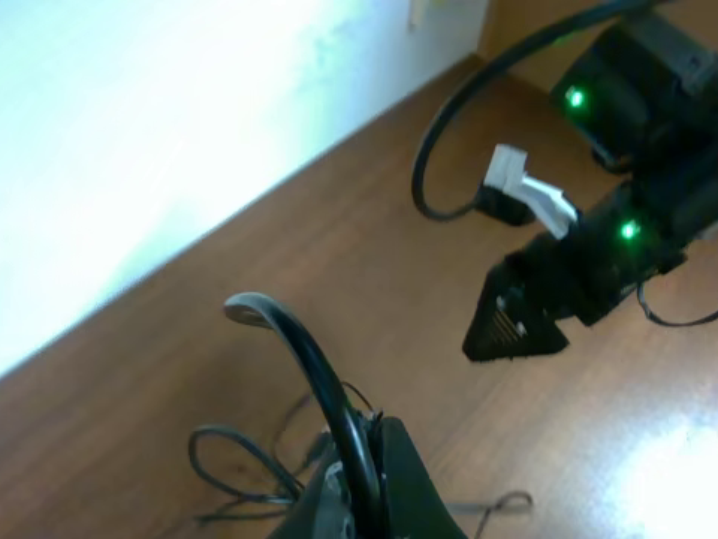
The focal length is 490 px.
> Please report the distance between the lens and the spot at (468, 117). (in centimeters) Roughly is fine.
84 cm
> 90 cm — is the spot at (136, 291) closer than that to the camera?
yes
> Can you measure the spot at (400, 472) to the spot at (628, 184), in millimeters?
283 mm
